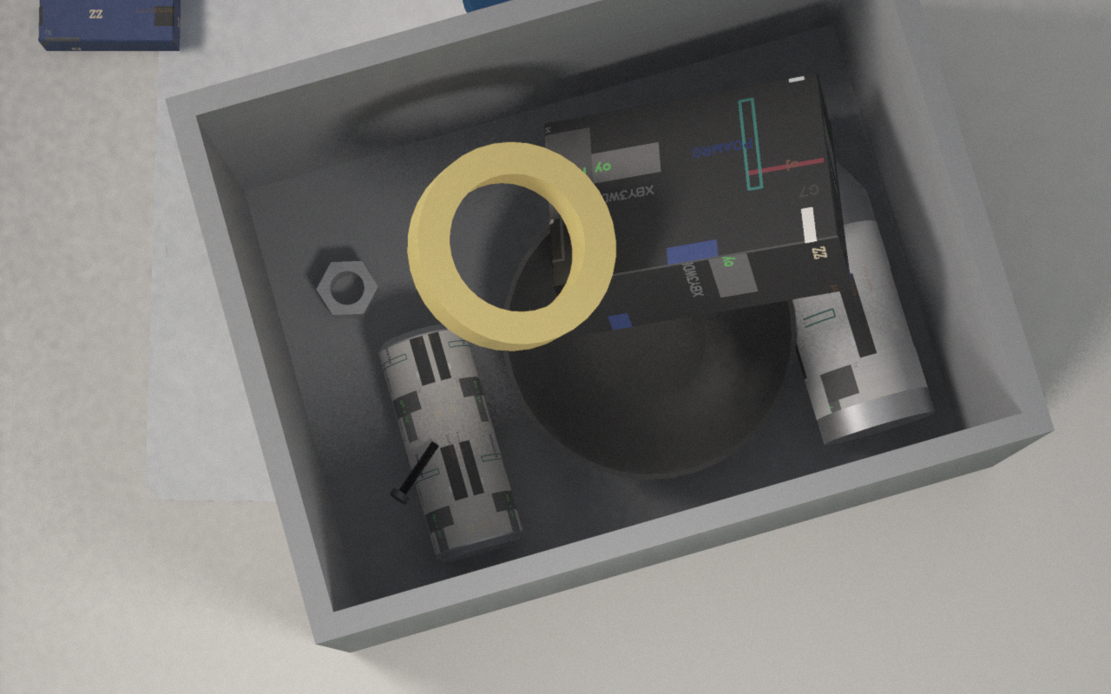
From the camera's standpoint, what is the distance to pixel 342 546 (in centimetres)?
164.8

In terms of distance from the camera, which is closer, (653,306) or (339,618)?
(339,618)

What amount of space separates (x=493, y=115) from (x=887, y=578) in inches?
14.38

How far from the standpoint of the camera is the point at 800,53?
1.692 m

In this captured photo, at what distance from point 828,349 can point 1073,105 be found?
0.233m

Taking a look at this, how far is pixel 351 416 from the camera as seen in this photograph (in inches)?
65.58

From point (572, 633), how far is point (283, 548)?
0.180m

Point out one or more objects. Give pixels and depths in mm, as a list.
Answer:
- can [463, 435]: 1612 mm

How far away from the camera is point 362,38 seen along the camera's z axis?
66.89 inches

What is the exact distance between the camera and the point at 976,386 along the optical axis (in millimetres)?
1557

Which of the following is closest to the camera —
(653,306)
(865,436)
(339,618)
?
(339,618)

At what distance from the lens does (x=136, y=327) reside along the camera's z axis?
1677 millimetres

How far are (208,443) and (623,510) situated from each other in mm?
253

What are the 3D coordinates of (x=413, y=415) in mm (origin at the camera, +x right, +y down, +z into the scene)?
(-83, 40, 1618)

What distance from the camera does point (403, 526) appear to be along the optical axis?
1.657 m

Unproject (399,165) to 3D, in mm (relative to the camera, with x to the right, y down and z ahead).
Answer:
(-95, -111, 1685)

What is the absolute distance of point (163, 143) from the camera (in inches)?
66.59

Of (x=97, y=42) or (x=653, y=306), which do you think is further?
(x=97, y=42)
